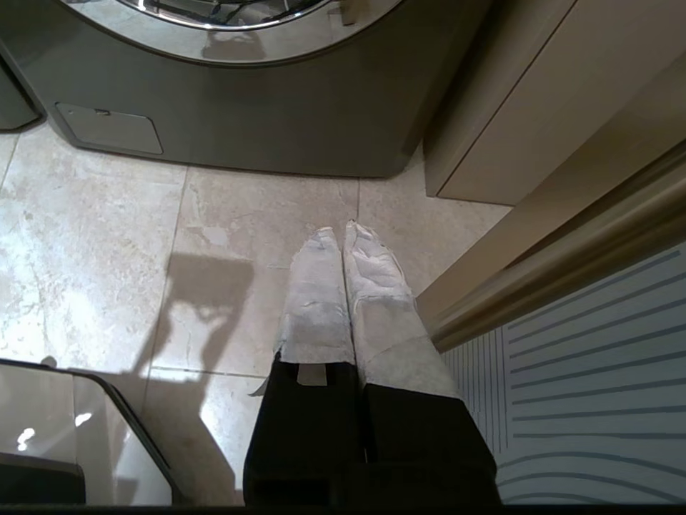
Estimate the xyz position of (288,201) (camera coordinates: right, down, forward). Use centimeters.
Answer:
(-10.5, -10.6, 86.0)

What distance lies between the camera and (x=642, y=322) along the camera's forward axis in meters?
0.240

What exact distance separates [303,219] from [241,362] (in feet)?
0.917

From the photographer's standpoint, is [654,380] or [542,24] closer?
[654,380]

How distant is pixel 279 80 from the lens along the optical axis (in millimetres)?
638

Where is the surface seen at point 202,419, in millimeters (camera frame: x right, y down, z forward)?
(-221, 253, 706)

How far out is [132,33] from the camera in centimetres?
54.7

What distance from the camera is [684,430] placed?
0.693 feet

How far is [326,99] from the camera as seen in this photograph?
0.674 meters

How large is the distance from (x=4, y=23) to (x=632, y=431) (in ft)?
2.559

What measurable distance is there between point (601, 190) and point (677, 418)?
0.373 feet

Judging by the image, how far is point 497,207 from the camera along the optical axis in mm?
917

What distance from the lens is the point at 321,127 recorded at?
735 mm

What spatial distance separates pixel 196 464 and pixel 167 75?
22.59 inches

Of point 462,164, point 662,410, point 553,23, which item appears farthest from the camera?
point 462,164

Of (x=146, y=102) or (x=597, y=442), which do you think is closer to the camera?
(x=597, y=442)

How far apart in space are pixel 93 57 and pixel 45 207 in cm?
32.0

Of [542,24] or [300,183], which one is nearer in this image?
[542,24]

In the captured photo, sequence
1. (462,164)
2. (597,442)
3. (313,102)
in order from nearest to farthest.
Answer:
(597,442)
(313,102)
(462,164)

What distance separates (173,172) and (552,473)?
76.9 centimetres

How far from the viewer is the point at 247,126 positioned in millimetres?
732

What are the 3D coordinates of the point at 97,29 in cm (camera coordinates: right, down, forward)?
(-31.5, -29.2, 56.3)

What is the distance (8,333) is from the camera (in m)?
0.702
